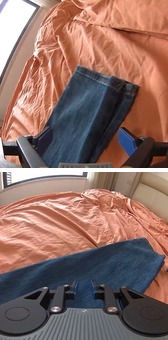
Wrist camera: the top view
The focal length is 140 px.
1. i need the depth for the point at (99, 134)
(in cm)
19.8 cm from the camera.
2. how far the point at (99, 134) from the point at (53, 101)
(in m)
I'd say 0.215 m.
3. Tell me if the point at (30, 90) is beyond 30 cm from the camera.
yes
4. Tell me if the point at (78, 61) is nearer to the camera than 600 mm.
yes
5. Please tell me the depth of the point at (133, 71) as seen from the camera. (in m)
Roughly 0.201 m from the viewpoint.
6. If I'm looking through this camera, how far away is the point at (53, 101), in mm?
I'd say 383 mm.
